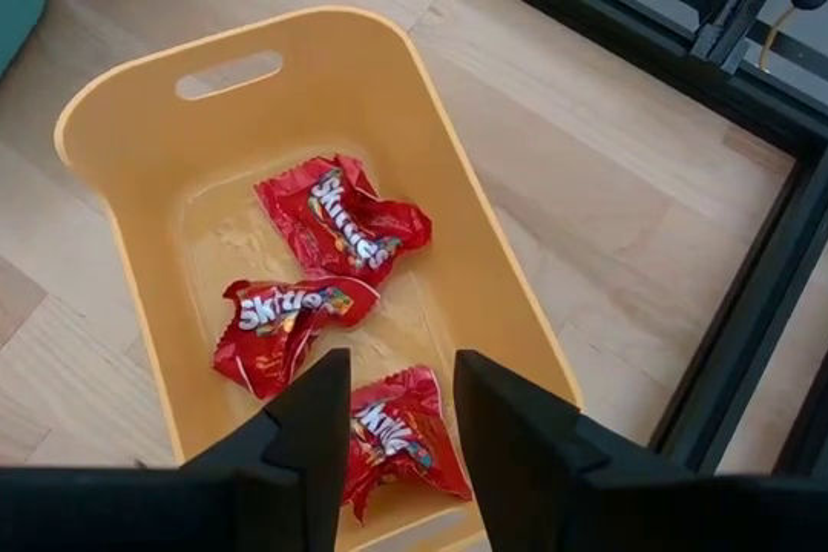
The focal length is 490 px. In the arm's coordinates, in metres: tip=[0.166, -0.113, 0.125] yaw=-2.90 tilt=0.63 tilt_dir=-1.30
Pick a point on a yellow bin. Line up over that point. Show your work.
Yellow bin: pixel (174, 154)
Where the gripper would land: (387, 392)
Gap right in the picture: about -0.101 m
Gap up in the picture: about 0.108 m
Picture right, in the arm's axes = (cos(yaw), sin(yaw)) = (cos(-2.90), sin(-2.90)) = (-0.971, -0.239)
Picture up, in the arm's axes = (-sin(yaw), cos(yaw)) = (0.239, -0.971)
Move = gap right * picture right + gap up * picture up = -0.101 * (-0.971, -0.239) + 0.108 * (0.239, -0.971) = (0.124, -0.081) m
Target = tip + move = (0.166, -0.113) + (0.124, -0.081) = (0.290, -0.194) m
Distance to move = sqrt(0.124^2 + (-0.081)^2) = 0.148 m
Lined up before moving (within 0.02 m)? 0.148 >= 0.02, so no
